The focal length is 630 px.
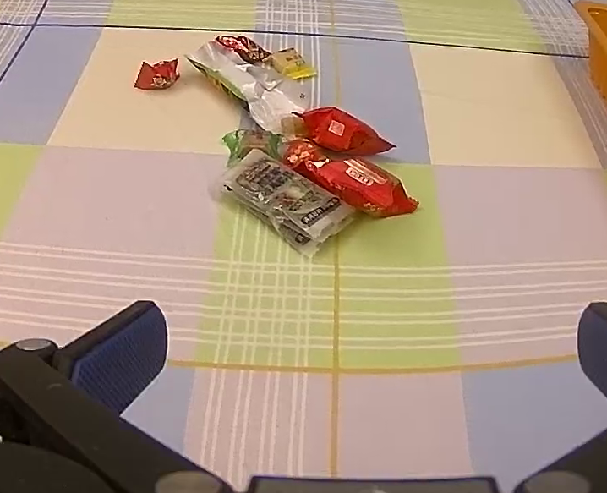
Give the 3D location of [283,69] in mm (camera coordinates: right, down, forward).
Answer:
(-18, -147, 514)

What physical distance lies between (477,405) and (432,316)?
2.49 inches

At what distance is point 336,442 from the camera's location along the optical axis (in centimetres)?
31.6

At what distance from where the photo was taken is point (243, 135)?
44.6 centimetres

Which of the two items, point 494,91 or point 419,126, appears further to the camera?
point 494,91

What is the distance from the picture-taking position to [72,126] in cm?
46.4

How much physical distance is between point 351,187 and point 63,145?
0.728ft

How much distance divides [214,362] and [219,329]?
0.84 inches

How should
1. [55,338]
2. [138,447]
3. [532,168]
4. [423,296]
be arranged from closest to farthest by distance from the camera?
[138,447], [55,338], [423,296], [532,168]

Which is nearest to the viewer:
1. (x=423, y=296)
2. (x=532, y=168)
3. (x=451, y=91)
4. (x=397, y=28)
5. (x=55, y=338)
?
(x=55, y=338)

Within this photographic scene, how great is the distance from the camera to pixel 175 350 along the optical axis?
0.346 metres

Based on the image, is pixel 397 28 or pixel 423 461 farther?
pixel 397 28

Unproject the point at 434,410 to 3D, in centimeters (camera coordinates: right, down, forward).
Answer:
(6.8, 9.0, 32.9)

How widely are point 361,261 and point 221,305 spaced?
0.092 metres

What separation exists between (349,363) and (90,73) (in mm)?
337

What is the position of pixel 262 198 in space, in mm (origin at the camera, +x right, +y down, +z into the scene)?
(-26, -30, 399)

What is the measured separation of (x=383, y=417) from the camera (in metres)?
0.327

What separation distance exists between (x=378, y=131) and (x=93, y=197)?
0.219 m

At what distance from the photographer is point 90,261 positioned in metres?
0.381

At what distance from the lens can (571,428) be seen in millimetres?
321

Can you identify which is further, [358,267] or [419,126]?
[419,126]

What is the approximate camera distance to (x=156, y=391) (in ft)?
1.080

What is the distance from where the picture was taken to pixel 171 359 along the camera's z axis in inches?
13.47
